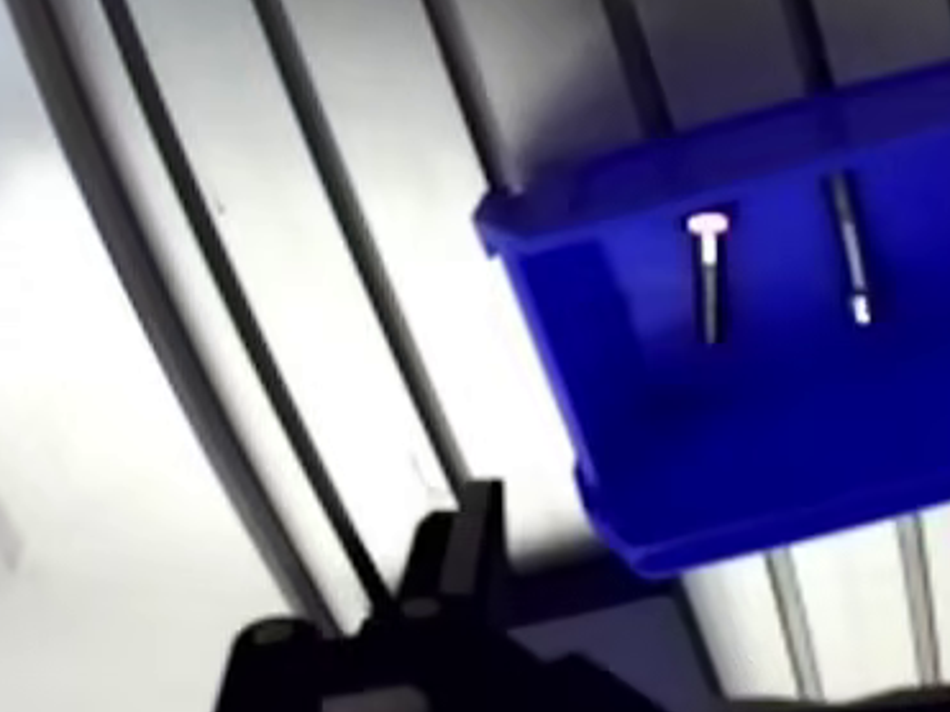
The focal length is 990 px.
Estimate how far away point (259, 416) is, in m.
0.336
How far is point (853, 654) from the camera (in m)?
0.368
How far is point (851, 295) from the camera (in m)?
0.289
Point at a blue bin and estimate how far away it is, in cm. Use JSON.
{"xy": [792, 431], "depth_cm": 28.9}
